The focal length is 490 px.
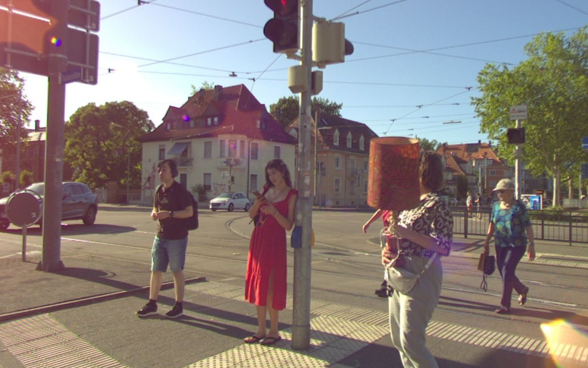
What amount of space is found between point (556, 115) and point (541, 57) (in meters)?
7.17

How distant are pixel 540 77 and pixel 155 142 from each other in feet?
135

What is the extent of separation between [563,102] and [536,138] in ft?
12.7

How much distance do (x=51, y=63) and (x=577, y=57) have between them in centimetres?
5200

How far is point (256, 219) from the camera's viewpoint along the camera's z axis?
4599mm

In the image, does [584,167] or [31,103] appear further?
[584,167]

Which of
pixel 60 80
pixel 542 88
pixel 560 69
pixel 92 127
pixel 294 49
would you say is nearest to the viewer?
pixel 294 49

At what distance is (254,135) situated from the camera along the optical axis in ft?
168

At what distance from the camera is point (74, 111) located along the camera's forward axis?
63167mm

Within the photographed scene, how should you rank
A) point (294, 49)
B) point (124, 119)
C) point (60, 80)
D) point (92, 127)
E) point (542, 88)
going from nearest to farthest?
point (294, 49)
point (60, 80)
point (542, 88)
point (124, 119)
point (92, 127)

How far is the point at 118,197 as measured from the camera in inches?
2315

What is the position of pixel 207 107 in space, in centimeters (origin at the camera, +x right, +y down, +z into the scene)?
(-949, -809, 5276)

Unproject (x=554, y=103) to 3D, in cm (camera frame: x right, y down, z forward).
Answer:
(2261, -684, 4306)

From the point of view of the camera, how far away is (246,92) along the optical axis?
55.9m

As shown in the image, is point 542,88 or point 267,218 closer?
point 267,218

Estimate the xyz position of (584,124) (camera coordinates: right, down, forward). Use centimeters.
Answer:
(2633, -522, 4511)

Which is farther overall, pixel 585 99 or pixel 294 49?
pixel 585 99

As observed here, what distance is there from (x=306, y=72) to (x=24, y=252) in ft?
29.5

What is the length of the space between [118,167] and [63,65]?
5549 cm

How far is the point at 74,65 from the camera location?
750cm

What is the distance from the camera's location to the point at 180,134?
175ft

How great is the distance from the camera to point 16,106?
5855 centimetres

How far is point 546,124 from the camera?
43851 millimetres
